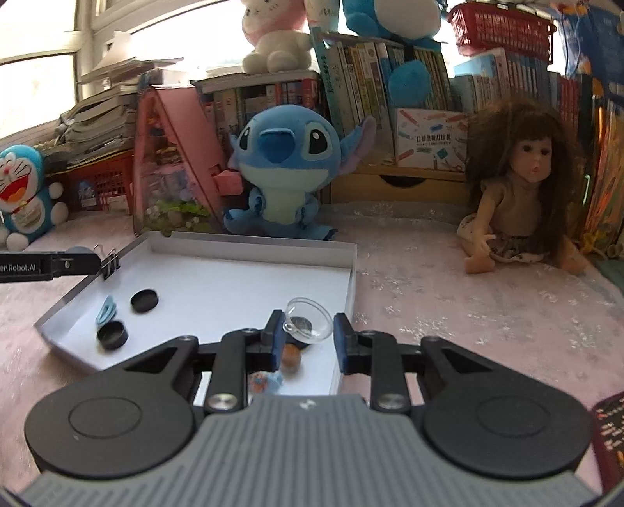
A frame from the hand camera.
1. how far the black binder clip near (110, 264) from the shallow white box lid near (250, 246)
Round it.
approx 19 centimeters
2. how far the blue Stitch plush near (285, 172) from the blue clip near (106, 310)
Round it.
approx 27 centimeters
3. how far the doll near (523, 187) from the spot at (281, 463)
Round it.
approx 42 centimeters
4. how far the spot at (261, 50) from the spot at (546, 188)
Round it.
approx 53 centimeters
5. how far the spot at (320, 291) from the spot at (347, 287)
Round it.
approx 3 centimeters
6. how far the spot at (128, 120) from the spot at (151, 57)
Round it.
approx 16 centimeters
